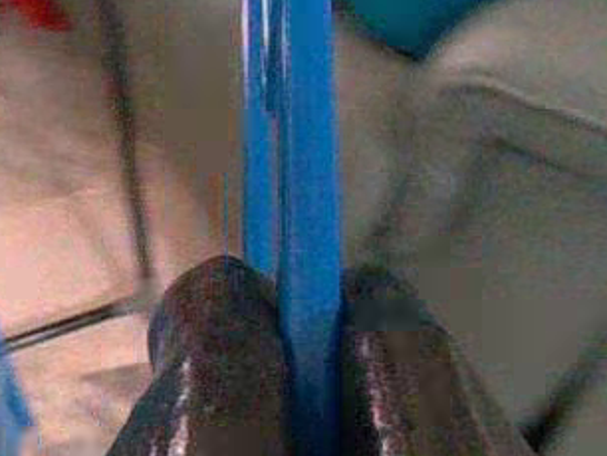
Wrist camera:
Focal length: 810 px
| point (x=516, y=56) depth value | 520 mm |
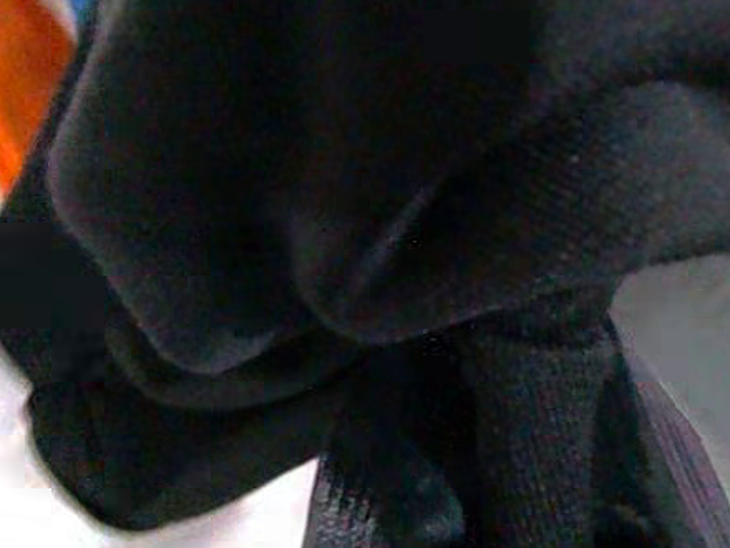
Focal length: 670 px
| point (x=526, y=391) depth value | 59 mm |
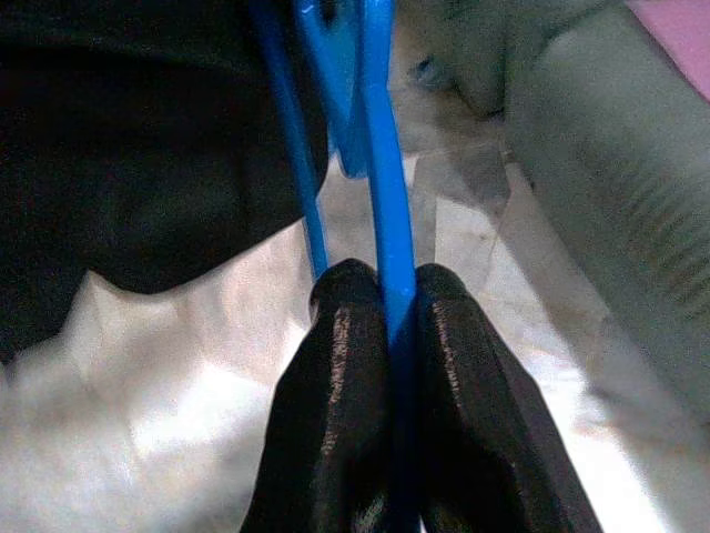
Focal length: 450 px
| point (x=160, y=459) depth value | 800 mm |
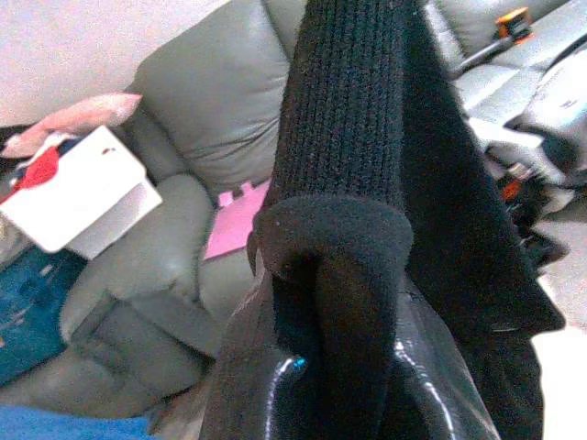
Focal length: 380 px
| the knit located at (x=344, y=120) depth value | 63 mm |
